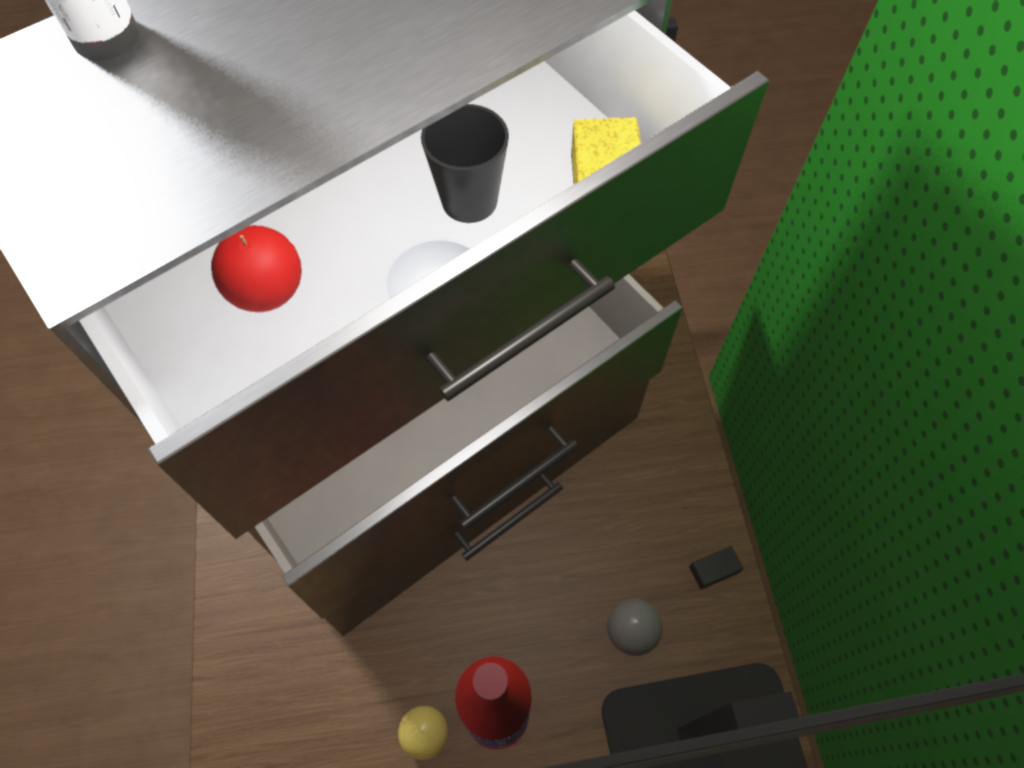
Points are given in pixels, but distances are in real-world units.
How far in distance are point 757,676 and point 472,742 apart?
0.349 m

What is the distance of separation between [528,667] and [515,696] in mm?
231

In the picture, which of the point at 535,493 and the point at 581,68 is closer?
the point at 581,68

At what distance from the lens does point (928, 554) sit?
3.446ft

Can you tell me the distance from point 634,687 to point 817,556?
56.7 cm

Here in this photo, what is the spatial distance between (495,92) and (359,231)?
0.202 metres

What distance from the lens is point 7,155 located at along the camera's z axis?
1.790ft

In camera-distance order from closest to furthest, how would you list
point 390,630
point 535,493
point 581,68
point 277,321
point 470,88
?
1. point 470,88
2. point 277,321
3. point 581,68
4. point 390,630
5. point 535,493

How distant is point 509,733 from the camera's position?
2.596 feet

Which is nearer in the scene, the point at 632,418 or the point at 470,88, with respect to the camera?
the point at 470,88

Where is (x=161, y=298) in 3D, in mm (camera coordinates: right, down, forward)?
(-289, -71, 676)

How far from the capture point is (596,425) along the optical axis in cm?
103.7

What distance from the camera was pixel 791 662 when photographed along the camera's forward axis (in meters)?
1.580

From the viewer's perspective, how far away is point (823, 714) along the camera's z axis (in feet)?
1.870

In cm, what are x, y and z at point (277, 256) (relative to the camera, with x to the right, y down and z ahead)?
(-18.0, -9.8, 62.6)

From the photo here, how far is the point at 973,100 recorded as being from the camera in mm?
848

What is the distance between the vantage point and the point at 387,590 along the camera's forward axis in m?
0.983
